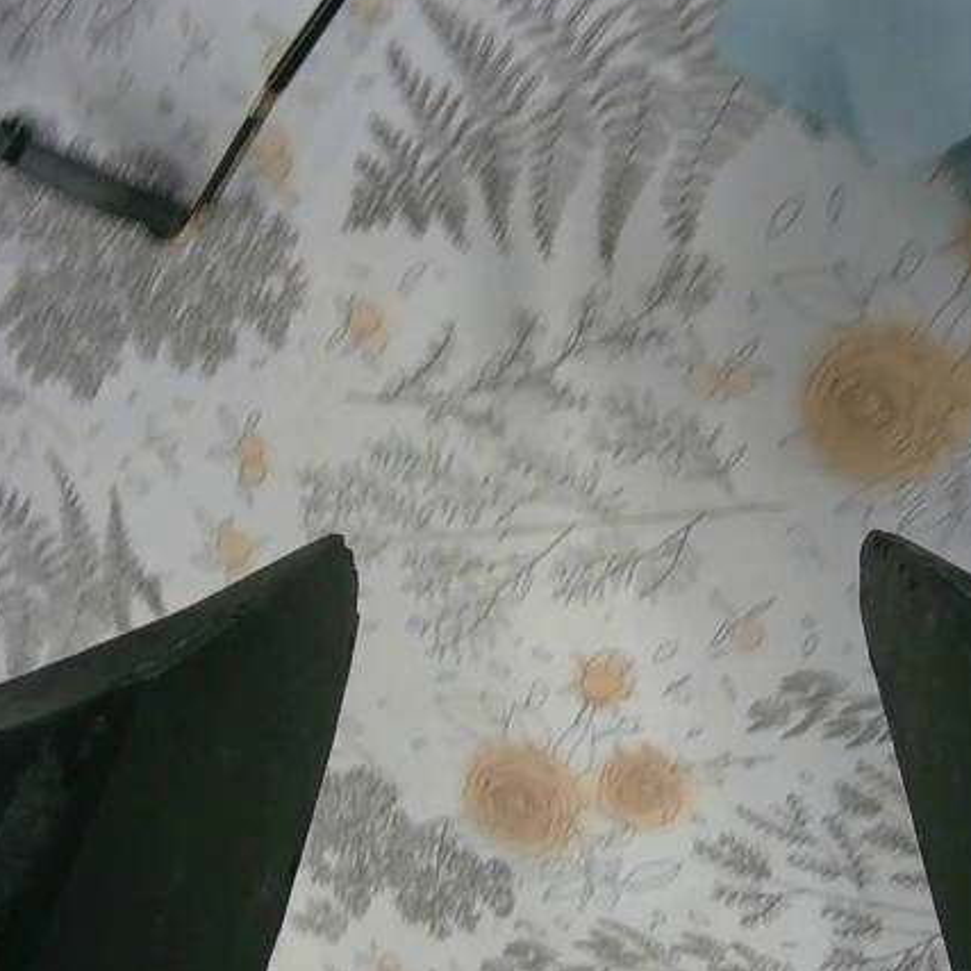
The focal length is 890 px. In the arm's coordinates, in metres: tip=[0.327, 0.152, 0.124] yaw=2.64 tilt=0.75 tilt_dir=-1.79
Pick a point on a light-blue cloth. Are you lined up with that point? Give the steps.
Light-blue cloth: at (906, 14)
Going straight down, the gripper lands at: (707, 455)
Gap right in the image ≈ 0.049 m
Gap up in the image ≈ 0.107 m
Image right, in the arm's axes = (cos(yaw), sin(yaw)) = (cos(2.64), sin(2.64)) = (-0.877, 0.481)
Image up, in the arm's axes = (-sin(yaw), cos(yaw)) = (-0.481, -0.877)
Move = gap right · image right + gap up · image up = 0.049 · (-0.877, 0.481) + 0.107 · (-0.481, -0.877) = (-0.094, -0.070) m
Goal = tip + move = (0.327, 0.152) + (-0.094, -0.070) = (0.233, 0.082) m
Distance to move = √((-0.094)² + (-0.070)²) = 0.117 m
Lined up (within 0.02 m)? 0.117 ≥ 0.02, so no
